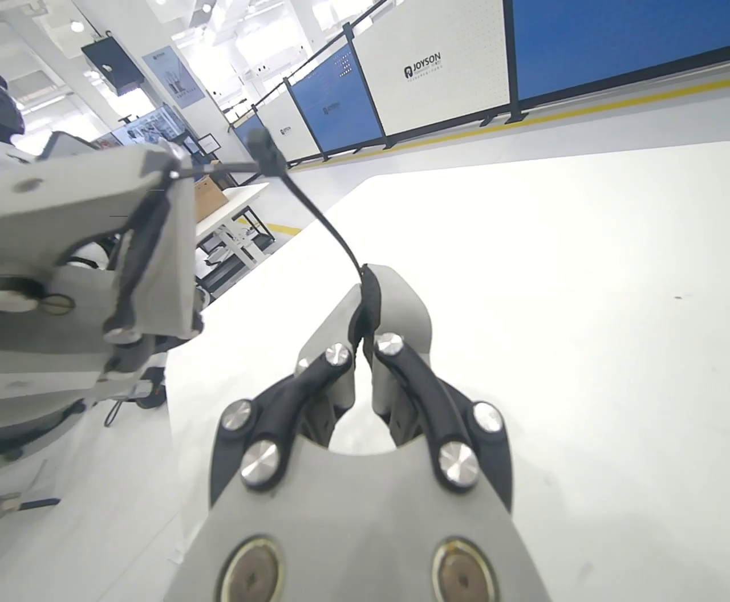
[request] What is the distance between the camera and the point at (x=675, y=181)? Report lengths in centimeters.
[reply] 24.9 cm
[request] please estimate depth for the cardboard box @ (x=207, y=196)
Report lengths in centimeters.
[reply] 140.5 cm
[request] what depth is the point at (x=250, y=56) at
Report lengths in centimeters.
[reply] 420.5 cm
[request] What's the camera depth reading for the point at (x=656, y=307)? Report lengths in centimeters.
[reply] 18.3 cm
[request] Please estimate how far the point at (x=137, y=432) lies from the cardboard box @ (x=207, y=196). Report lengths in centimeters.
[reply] 138.5 cm
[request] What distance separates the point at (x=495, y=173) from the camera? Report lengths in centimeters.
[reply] 40.6 cm
